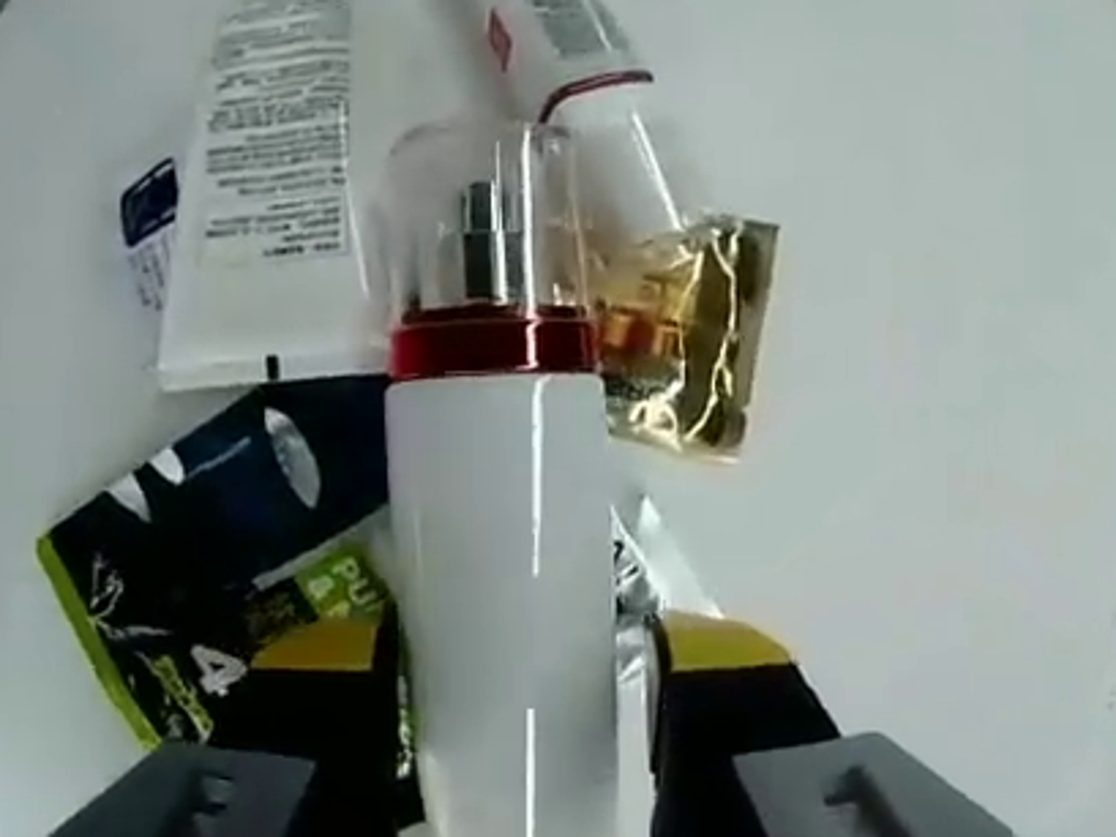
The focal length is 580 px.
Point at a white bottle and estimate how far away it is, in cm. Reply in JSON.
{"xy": [497, 456], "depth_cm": 9.1}
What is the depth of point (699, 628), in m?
0.09
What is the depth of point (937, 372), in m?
0.15
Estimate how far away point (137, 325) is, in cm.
13.4
